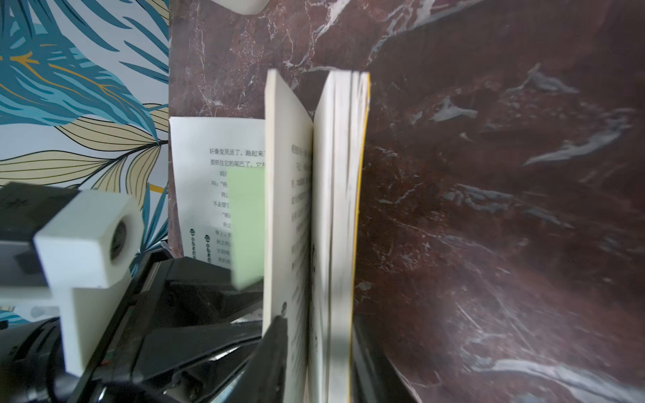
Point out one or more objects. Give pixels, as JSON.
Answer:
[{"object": "green sticky note", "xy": [246, 226]}]

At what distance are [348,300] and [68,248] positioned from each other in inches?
4.21

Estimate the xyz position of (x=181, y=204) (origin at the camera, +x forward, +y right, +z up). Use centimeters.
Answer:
(21.0, -12.5, -0.6)

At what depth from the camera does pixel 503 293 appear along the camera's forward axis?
13.4 cm

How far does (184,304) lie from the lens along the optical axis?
0.163 m

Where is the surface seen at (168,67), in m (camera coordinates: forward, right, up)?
(0.560, -0.367, 0.301)

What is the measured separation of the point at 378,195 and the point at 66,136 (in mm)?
694

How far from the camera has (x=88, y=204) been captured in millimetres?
98

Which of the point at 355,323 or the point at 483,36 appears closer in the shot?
the point at 355,323

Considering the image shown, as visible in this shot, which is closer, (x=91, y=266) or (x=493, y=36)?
(x=91, y=266)

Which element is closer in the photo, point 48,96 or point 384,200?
point 384,200

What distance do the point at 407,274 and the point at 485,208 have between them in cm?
6.9

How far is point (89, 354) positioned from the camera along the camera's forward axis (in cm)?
11.8

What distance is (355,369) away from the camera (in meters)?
0.079

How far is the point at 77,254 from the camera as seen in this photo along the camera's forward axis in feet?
0.286

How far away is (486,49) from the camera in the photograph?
0.442ft

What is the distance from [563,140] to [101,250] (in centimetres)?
21.8

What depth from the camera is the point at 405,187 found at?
0.171 metres
